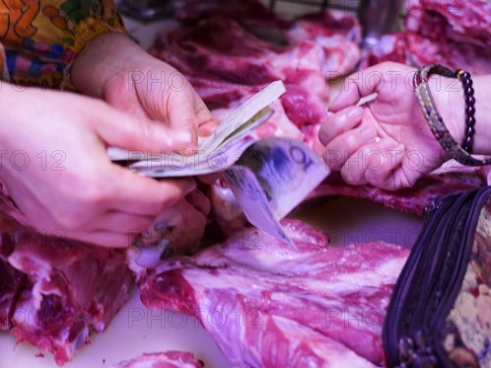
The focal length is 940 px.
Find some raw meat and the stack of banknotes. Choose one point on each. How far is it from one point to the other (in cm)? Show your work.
Raw meat: pixel (283, 301), depth: about 63.8 cm
Stack of banknotes: pixel (245, 164), depth: about 62.8 cm
Gap across the image: about 9.7 cm
Depth gap = 63.8 - 62.8 = 1.0 cm
Straight-line distance = sqrt(gap across the image^2 + depth gap^2) = sqrt(9.7^2 + 1.0^2) = 9.8 cm
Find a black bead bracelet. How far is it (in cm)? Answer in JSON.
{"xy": [468, 110], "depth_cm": 71.7}
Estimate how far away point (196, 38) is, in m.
0.947
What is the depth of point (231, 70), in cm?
89.9
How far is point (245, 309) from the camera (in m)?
0.634
